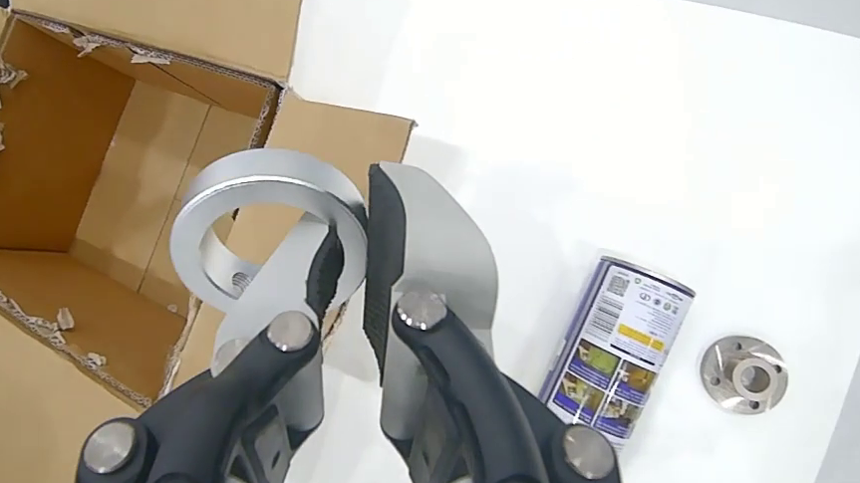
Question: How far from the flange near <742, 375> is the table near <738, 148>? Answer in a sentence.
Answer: Going straight from the table near <738, 148> to the flange near <742, 375> covers 16.9 centimetres.

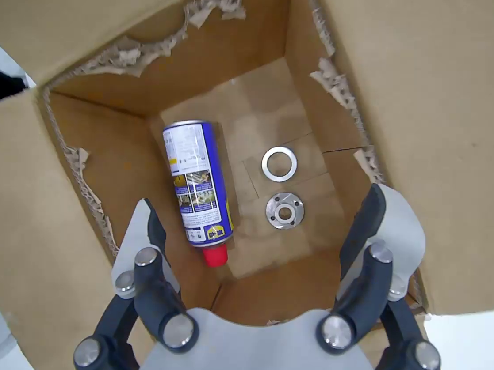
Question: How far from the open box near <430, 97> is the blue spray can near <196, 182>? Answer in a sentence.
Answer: Going straight from the blue spray can near <196, 182> to the open box near <430, 97> covers 24.0 centimetres.

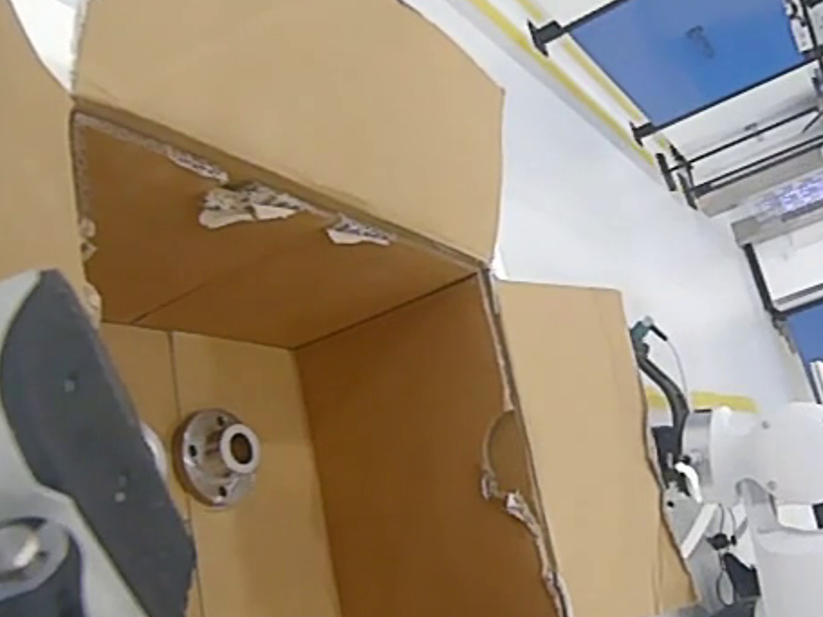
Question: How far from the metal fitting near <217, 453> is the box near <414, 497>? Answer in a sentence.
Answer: Going straight from the box near <414, 497> to the metal fitting near <217, 453> covers 12.5 centimetres.

